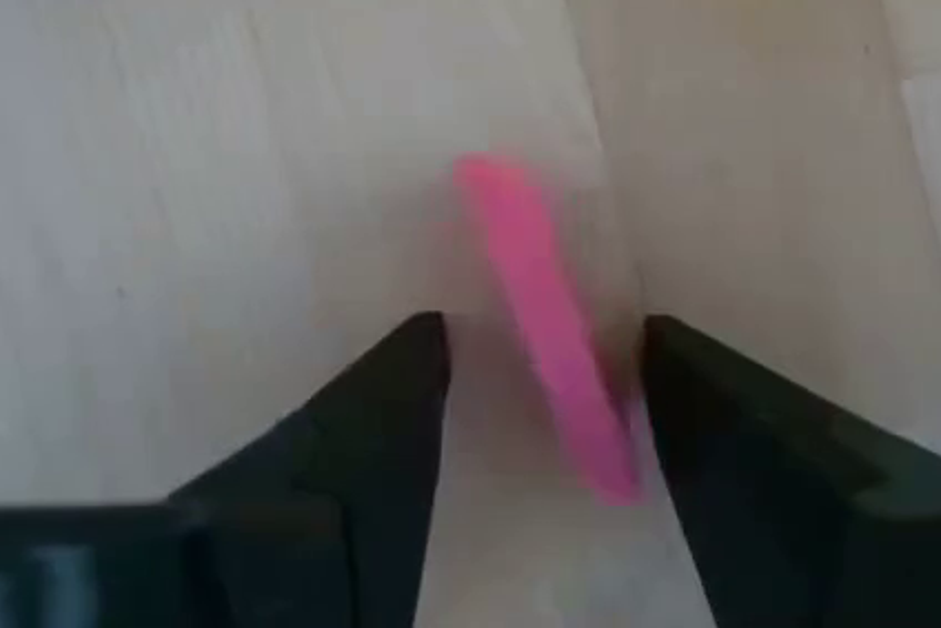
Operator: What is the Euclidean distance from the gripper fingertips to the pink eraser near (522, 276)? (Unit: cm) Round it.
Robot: 2 centimeters.
